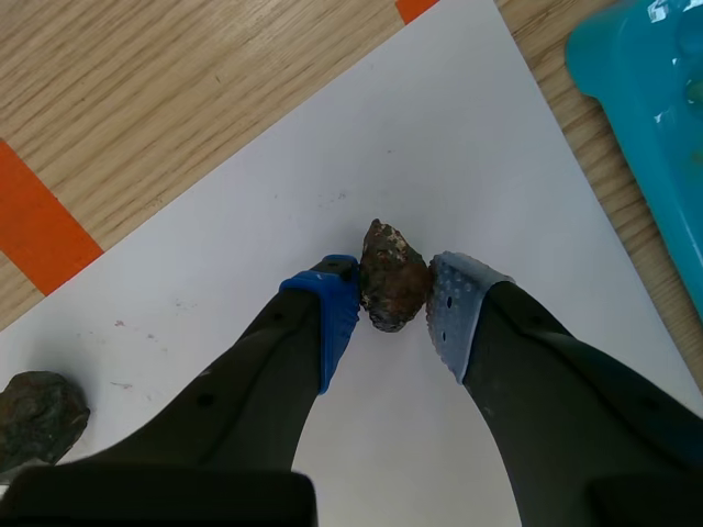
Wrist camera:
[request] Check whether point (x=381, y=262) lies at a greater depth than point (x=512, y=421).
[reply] yes
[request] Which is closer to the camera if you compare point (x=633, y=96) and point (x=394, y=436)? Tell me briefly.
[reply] Point (x=633, y=96) is closer.
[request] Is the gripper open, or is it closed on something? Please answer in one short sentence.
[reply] The gripper is closed on a small, rough, brownish object.
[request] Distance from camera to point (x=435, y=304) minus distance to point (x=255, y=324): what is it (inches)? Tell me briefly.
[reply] Roughly 1.2 inches.
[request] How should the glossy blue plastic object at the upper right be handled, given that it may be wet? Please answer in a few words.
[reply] Keep it level and grip firmly.
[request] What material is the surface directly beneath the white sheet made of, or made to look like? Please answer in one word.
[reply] Wood
